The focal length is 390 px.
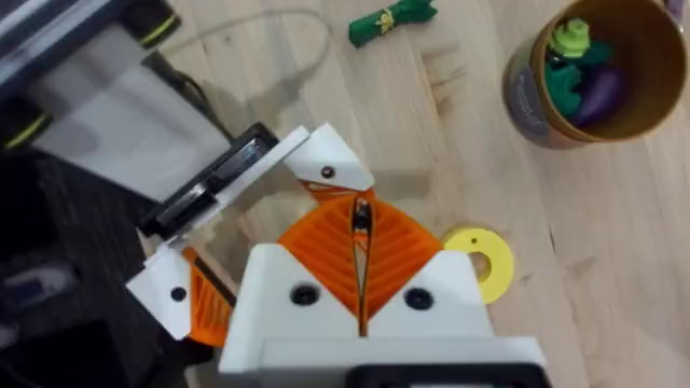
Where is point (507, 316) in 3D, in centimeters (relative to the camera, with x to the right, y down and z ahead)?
(18.9, 15.3, 47.1)

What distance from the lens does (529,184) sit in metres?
0.463

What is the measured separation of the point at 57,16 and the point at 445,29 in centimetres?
39.5

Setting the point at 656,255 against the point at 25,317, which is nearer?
the point at 656,255

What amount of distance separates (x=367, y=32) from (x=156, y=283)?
318 mm

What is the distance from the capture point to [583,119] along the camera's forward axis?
424 mm

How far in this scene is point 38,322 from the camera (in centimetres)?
124.0

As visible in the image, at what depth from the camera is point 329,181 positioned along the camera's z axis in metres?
0.263

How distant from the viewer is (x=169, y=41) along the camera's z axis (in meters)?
0.426

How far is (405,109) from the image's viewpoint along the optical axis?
0.447 meters

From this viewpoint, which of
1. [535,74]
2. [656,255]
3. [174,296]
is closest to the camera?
[174,296]

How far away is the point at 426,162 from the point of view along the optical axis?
45.2 centimetres

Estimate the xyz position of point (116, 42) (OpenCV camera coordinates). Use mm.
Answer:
(-90, -56, 152)

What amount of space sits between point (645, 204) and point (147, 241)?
585 mm

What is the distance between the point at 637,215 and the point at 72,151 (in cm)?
56.1

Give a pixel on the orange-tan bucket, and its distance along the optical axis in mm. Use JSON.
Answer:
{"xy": [593, 69], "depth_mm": 423}

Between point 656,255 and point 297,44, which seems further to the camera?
point 656,255

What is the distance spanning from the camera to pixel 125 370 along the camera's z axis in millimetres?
1272
